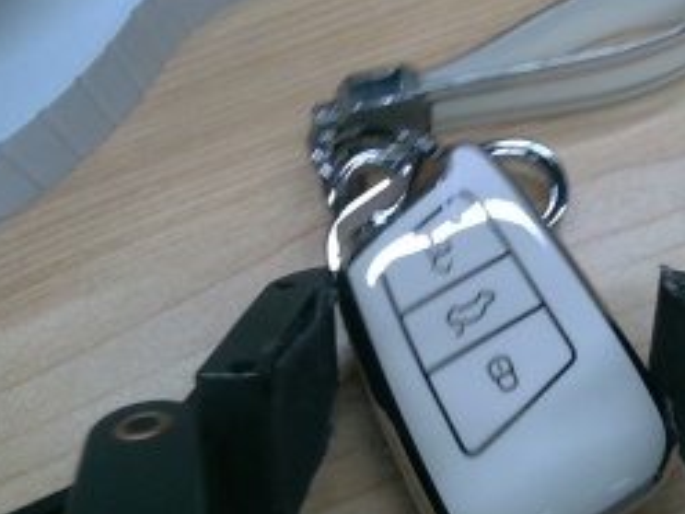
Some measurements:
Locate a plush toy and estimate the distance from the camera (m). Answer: plush toy not found
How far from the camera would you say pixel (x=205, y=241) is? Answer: 0.13 meters
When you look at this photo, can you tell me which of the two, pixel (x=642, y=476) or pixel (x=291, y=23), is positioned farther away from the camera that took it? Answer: pixel (x=291, y=23)
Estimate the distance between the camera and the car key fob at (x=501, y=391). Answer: 0.08 meters
